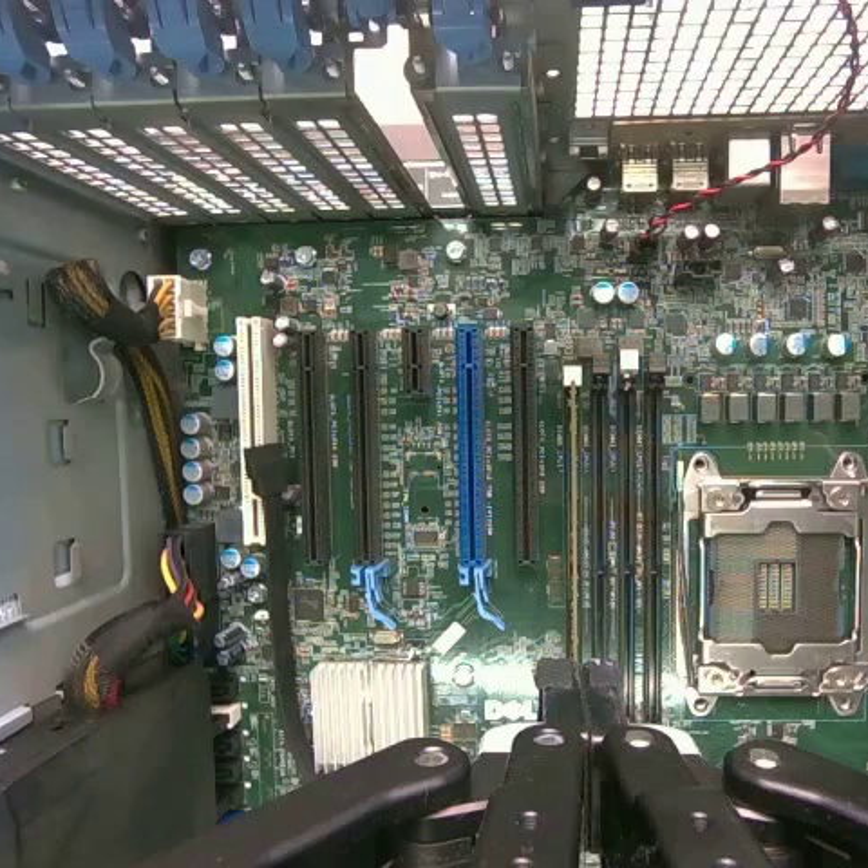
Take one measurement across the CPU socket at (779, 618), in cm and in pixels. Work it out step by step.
Real span ≈ 8.3 cm
Edge pixels: (779, 480), (779, 695)
Apparent span = 695 - 480 = 215 px
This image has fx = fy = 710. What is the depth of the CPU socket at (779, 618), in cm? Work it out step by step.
Depth = focal length * real span / apparent span = 710 * 8.3 / 215 = 27.4 cm
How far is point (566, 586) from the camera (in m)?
0.277
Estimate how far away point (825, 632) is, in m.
0.272
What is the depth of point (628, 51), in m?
0.188
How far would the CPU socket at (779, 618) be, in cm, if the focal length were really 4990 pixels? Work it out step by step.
Depth = focal length * real span / apparent span = 4990 * 8.3 / 215 = 192.6 cm
